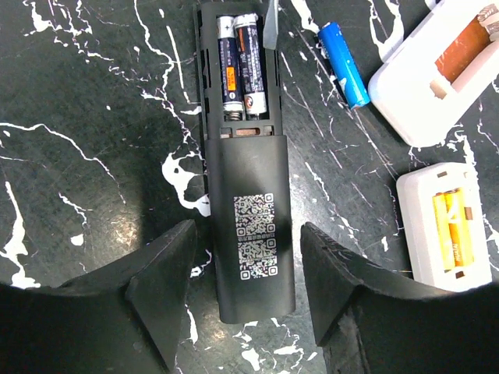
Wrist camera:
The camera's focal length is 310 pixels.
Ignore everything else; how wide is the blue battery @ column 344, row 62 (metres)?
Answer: I'd say 0.011 m.
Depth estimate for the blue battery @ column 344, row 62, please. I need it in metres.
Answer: Roughly 0.150 m from the viewpoint.
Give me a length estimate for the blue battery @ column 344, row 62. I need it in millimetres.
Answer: Estimated 43 mm.
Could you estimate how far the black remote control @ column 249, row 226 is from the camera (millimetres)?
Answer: About 142 mm from the camera.
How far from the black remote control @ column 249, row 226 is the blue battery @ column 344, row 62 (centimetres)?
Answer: 9.3 cm
